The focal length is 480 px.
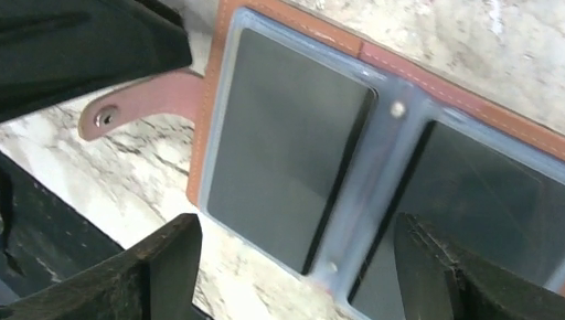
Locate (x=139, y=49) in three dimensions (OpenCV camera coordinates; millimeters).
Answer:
(-48, -37, 165)

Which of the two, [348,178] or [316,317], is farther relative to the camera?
[316,317]

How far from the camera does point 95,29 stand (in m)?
0.158

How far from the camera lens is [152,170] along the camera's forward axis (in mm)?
242

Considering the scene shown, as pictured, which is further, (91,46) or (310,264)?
(310,264)

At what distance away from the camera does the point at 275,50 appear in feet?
0.546

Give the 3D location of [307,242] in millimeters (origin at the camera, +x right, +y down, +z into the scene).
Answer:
(10, 32, 188)

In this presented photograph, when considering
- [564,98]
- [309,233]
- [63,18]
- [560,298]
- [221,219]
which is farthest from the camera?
[221,219]

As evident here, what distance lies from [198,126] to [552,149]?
0.450 feet

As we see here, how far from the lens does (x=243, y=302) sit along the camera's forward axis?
9.45 inches

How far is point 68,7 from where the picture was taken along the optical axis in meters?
0.152

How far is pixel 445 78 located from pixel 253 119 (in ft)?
0.235

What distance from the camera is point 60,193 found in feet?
0.983

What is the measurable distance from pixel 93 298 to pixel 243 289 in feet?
0.517

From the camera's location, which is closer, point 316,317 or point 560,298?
point 560,298

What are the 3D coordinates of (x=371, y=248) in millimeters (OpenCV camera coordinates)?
(33, 33, 173)

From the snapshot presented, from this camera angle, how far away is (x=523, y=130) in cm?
13.5

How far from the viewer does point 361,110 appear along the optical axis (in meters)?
0.157

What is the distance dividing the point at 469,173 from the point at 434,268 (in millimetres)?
51

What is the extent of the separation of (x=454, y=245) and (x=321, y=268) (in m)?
0.089

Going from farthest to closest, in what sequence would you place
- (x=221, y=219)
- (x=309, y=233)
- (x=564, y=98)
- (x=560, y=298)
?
(x=221, y=219) → (x=309, y=233) → (x=564, y=98) → (x=560, y=298)

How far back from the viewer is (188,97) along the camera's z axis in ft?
0.677
